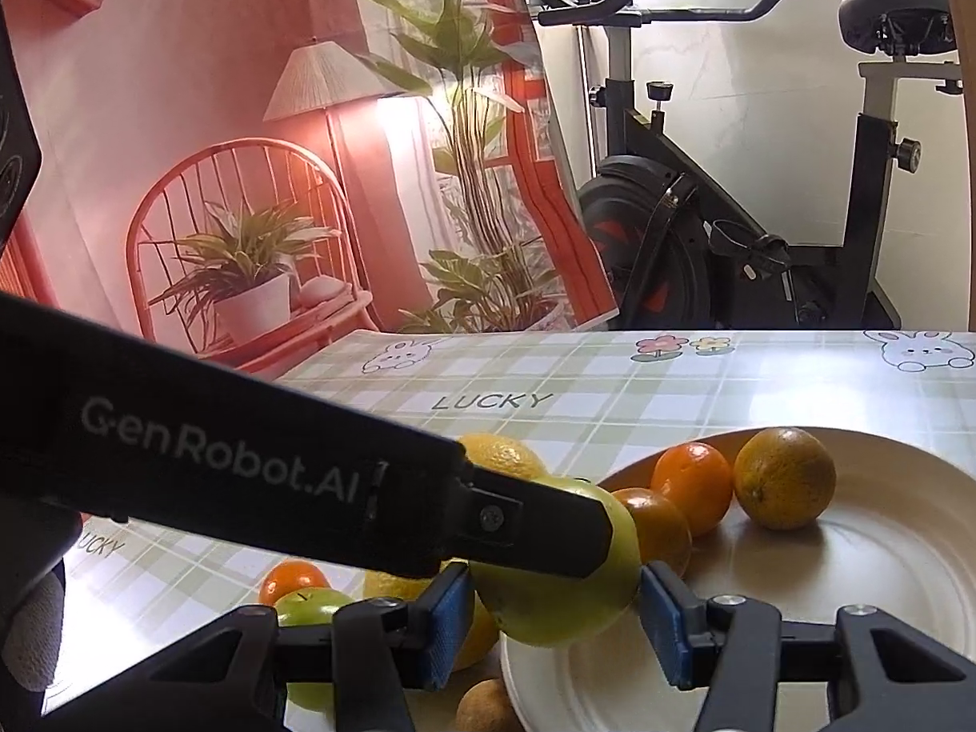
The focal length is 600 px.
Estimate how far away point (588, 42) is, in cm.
137.8
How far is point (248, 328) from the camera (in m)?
0.881
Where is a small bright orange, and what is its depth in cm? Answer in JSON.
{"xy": [692, 474], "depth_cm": 23.8}
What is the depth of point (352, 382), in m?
0.529
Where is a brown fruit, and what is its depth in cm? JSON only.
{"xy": [483, 710], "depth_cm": 17.0}
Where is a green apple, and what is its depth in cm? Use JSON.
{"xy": [310, 605], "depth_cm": 19.8}
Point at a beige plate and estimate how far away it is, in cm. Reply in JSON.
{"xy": [914, 540], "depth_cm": 20.7}
